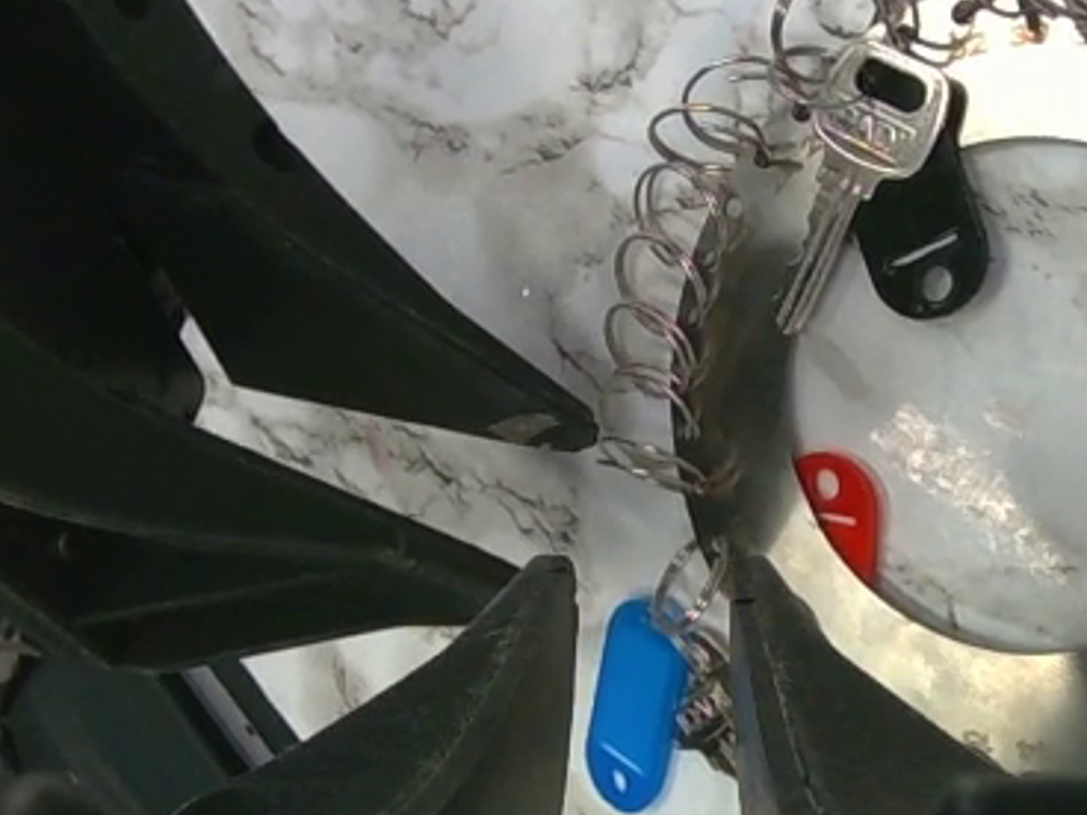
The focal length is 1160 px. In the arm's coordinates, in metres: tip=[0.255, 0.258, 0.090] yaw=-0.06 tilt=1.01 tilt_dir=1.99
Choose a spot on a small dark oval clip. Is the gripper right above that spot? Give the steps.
Small dark oval clip: pixel (920, 231)
Spot straight below the gripper: (912, 529)
Error right in the image ≈ 0.006 m
Error up in the image ≈ 0.052 m
Image right, in the arm's axes = (cos(yaw), sin(yaw)) = (cos(-0.06), sin(-0.06)) = (0.998, -0.060)
Image up, in the arm's axes = (-sin(yaw), cos(yaw)) = (0.060, 0.998)
Move = error right × image right + error up × image up = 0.006 × (0.998, -0.060) + 0.052 × (0.060, 0.998) = (0.009, 0.052) m
Goal = tip + move = (0.255, 0.258) + (0.009, 0.052) = (0.264, 0.310) m
Distance to move = √(0.009² + 0.052²) = 0.053 m
Lined up (within 0.02 m)? 0.053 ≥ 0.02, so no
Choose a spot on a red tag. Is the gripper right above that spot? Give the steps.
Red tag: pixel (843, 494)
Spot straight below the gripper: (912, 529)
Error right in the image ≈ -0.013 m
Error up in the image ≈ 0.006 m
Image right, in the arm's axes = (cos(yaw), sin(yaw)) = (cos(-0.06), sin(-0.06)) = (0.998, -0.060)
Image up, in the arm's axes = (-sin(yaw), cos(yaw)) = (0.060, 0.998)
Move = error right × image right + error up × image up = -0.013 × (0.998, -0.060) + 0.006 × (0.060, 0.998) = (-0.013, 0.007) m
Goal = tip + move = (0.255, 0.258) + (-0.013, 0.007) = (0.242, 0.265) m
Distance to move = √((-0.013)² + 0.007²) = 0.015 m
Lined up (within 0.02 m)? 0.015 < 0.02, so yes
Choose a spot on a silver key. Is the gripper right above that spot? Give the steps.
Silver key: pixel (875, 140)
Spot straight below the gripper: (912, 529)
Error right in the image ≈ -0.002 m
Error up in the image ≈ 0.070 m
Image right, in the arm's axes = (cos(yaw), sin(yaw)) = (cos(-0.06), sin(-0.06)) = (0.998, -0.060)
Image up, in the arm's axes = (-sin(yaw), cos(yaw)) = (0.060, 0.998)
Move = error right × image right + error up × image up = -0.002 × (0.998, -0.060) + 0.070 × (0.060, 0.998) = (0.002, 0.070) m
Goal = tip + move = (0.255, 0.258) + (0.002, 0.070) = (0.257, 0.328) m
Distance to move = √(0.002² + 0.070²) = 0.070 m
Lined up (within 0.02 m)? 0.070 ≥ 0.02, so no
